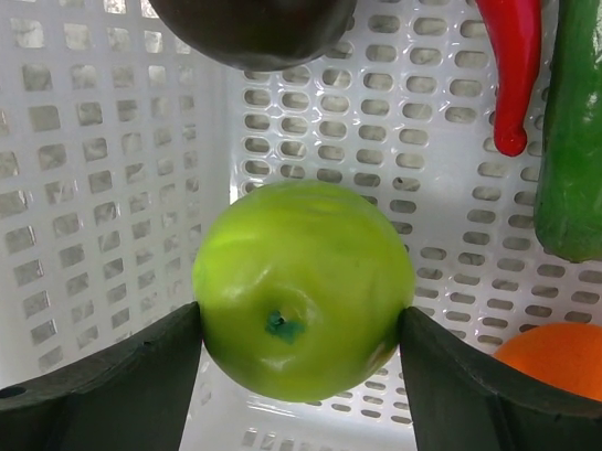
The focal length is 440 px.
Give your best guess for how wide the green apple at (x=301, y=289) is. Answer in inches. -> 2.7
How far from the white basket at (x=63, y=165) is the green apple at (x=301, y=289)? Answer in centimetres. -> 7.8
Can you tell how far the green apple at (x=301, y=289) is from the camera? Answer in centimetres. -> 12.4
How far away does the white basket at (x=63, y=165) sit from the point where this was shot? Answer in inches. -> 4.9
